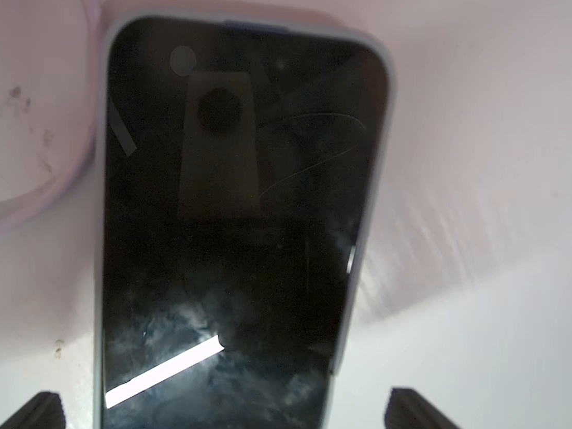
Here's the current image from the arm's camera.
- deeper of the point at (141, 409) and the point at (554, 412): point at (554, 412)
- the phone at (240, 259) distance from lens (m): 0.098
- range to the point at (250, 301) (m): 0.102
- distance camera to the point at (6, 336) (m): 0.099
- the point at (553, 351) camera distance (m): 0.138
- the point at (292, 112) z distance from camera (m): 0.091
